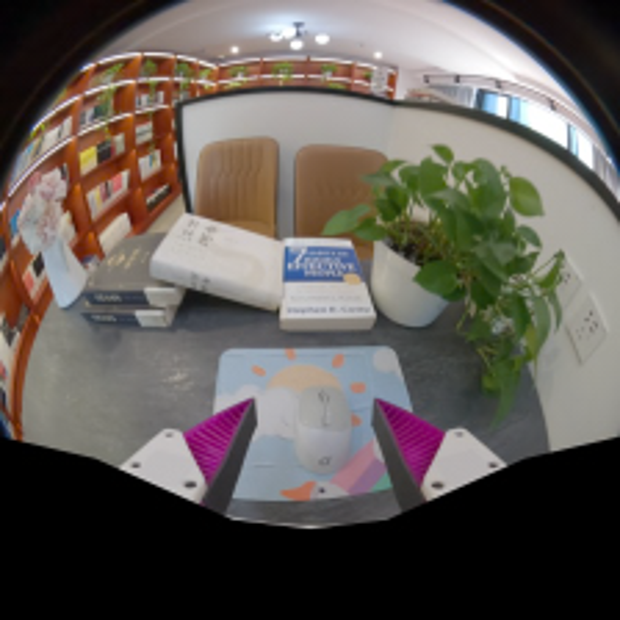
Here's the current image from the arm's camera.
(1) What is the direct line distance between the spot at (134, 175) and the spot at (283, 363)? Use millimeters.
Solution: 2453 mm
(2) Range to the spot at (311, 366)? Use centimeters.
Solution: 32.2 cm
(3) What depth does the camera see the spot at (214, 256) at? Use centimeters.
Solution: 35.0 cm
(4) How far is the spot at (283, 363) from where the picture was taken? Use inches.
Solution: 12.6 in
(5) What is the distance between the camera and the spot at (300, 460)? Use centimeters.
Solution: 22.6 cm
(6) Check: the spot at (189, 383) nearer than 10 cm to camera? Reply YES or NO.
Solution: NO
